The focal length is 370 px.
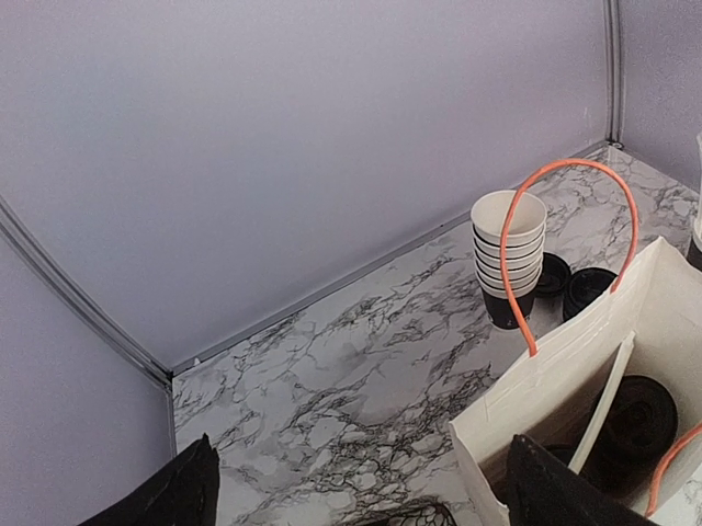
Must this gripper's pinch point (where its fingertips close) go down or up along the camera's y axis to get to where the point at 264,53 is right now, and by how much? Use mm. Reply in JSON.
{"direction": "up", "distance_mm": 349}

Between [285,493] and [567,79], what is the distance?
2.970 feet

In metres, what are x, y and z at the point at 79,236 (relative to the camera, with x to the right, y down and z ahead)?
(-0.439, -0.054, 0.469)

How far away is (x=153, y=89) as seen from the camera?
405mm

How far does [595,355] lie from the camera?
24.6 centimetres

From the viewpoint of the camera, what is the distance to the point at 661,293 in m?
0.22

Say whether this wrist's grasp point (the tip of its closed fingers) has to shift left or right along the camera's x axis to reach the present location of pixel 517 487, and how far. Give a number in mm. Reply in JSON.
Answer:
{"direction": "right", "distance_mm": 42}

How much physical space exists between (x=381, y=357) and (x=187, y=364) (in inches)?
15.82

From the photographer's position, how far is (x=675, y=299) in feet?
0.70

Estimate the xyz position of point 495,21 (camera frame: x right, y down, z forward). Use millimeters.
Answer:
(235, -427, 506)

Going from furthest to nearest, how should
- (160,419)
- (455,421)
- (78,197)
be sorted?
(160,419) > (78,197) > (455,421)

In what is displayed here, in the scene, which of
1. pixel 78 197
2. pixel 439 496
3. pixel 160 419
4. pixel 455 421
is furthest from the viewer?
pixel 160 419

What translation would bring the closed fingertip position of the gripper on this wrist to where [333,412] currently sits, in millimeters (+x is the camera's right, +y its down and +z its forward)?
(-35, 150, 410)

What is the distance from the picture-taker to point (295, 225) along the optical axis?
605 millimetres

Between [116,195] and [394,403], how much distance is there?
503 millimetres

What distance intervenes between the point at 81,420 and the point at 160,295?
0.26 meters

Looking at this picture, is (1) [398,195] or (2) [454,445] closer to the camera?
(2) [454,445]

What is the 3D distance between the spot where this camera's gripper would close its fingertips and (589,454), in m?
0.27

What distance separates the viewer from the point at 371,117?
545 mm

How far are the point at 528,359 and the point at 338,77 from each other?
1.512 feet

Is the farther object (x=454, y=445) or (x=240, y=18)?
(x=240, y=18)

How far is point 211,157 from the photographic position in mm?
491

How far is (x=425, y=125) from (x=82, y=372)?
69.5 cm

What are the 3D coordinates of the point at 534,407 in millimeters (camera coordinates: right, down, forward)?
(131, 101, 240)

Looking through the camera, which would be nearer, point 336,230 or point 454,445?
point 454,445

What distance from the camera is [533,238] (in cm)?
36.7

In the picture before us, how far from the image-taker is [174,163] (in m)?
0.47
